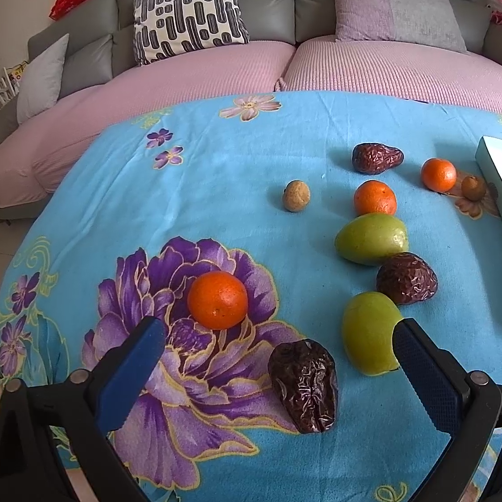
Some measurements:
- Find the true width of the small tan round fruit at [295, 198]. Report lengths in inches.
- 0.9in
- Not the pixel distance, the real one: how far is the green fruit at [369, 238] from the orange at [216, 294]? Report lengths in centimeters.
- 10.6cm
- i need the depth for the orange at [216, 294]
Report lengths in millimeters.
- 162mm
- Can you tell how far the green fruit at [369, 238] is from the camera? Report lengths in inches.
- 6.9in
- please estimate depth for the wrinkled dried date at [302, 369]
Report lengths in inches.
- 5.1in
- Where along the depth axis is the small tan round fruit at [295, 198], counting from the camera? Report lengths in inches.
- 8.8in
